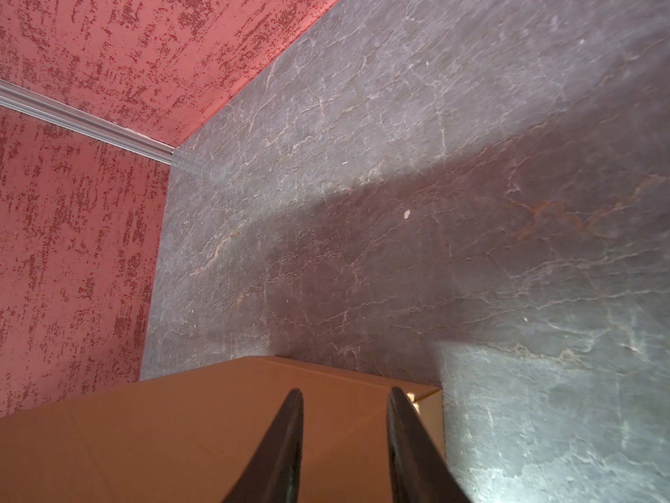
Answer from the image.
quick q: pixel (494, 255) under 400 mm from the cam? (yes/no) yes
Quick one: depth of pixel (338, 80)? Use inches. 12.9
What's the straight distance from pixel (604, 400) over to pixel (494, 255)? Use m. 0.089
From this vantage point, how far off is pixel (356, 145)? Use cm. 29.4
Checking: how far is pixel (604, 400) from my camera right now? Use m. 0.147
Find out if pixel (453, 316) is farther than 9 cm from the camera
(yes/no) yes
